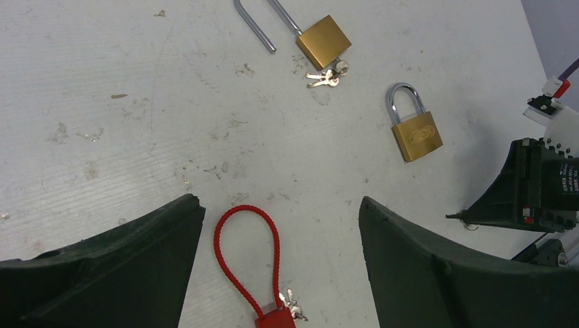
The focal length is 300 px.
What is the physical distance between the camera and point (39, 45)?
0.241 metres

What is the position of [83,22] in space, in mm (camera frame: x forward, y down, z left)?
(256, -128, 179)

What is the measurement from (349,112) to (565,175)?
23.7 centimetres

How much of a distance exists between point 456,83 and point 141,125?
440 millimetres

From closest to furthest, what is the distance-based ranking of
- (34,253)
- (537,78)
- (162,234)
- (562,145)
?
(162,234) < (34,253) < (562,145) < (537,78)

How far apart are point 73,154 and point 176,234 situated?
186mm

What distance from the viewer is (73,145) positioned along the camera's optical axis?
24.1cm

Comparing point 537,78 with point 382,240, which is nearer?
point 382,240

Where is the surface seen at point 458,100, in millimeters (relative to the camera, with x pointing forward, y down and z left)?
(444, -102, -258)

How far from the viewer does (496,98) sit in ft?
1.586

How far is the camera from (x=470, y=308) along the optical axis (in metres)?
0.056

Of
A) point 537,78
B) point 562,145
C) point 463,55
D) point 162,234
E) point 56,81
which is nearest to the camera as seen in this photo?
point 162,234

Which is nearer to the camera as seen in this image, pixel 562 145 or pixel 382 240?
pixel 382 240

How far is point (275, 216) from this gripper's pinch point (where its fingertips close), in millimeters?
158

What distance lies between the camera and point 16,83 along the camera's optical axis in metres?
0.232

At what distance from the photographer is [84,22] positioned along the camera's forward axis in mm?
256

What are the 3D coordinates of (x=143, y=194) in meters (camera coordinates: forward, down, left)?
(0.257, 0.023, 0.127)

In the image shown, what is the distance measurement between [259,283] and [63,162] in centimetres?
20.0

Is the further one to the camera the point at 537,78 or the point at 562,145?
the point at 537,78

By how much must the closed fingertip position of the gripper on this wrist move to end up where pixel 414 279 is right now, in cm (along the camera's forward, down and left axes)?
(-6.9, 1.4, -4.0)

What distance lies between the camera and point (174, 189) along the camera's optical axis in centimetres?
26.8

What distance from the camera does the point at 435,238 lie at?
91mm

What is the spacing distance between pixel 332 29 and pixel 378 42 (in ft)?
0.274

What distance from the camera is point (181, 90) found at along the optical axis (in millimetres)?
283

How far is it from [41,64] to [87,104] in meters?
0.045

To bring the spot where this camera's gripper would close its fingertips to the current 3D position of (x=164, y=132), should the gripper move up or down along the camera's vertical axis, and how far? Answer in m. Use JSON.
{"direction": "up", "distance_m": 0.049}

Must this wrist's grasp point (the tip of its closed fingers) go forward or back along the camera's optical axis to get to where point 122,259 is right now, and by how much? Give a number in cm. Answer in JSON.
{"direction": "back", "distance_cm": 6.9}
